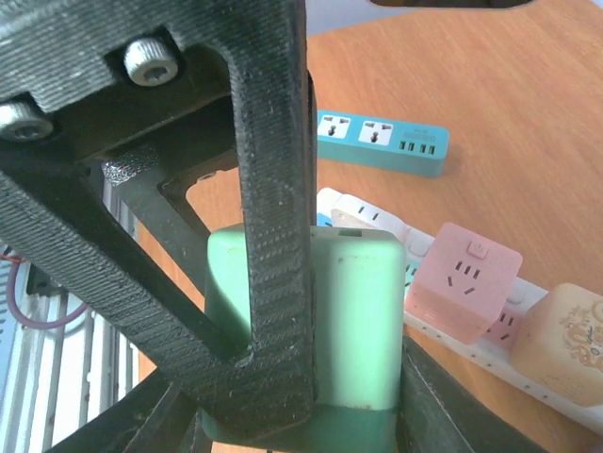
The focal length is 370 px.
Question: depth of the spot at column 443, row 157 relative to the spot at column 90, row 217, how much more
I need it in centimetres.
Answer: 32.6 centimeters

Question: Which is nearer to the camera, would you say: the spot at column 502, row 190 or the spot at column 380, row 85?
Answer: the spot at column 502, row 190

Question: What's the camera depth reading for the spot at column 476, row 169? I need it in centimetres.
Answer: 41.0 centimeters

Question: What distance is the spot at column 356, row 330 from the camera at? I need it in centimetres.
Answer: 6.9 centimeters

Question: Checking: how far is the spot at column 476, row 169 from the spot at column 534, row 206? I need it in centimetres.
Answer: 7.0 centimeters

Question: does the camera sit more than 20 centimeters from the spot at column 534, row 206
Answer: yep

